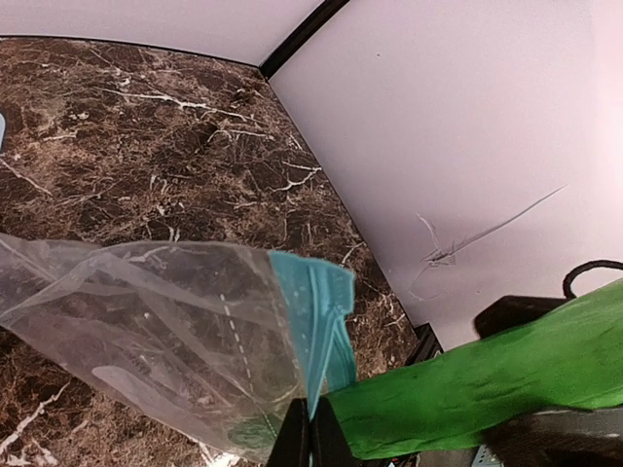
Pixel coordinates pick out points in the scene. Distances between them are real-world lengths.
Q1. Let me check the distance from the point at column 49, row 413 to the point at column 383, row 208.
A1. Approximately 67.3 cm

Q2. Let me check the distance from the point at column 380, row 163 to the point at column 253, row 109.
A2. Approximately 28.6 cm

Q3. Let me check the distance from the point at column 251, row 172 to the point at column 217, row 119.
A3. Approximately 11.1 cm

